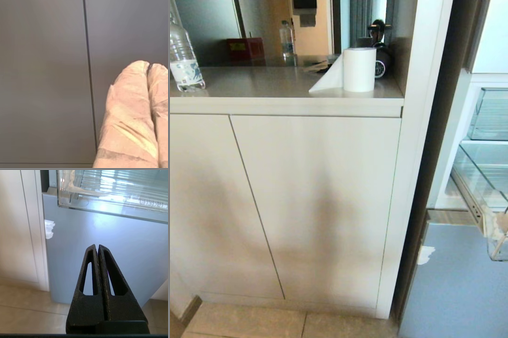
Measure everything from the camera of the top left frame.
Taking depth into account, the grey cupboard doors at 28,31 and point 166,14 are 28.2 centimeters apart.
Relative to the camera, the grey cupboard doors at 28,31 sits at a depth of 75.5 centimeters.
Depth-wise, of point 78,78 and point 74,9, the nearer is point 74,9.
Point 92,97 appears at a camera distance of 88.4 centimeters.
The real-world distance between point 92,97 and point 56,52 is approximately 15.9 centimeters.
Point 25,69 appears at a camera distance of 82.6 centimeters.
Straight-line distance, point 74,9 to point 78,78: 18.5 centimeters.
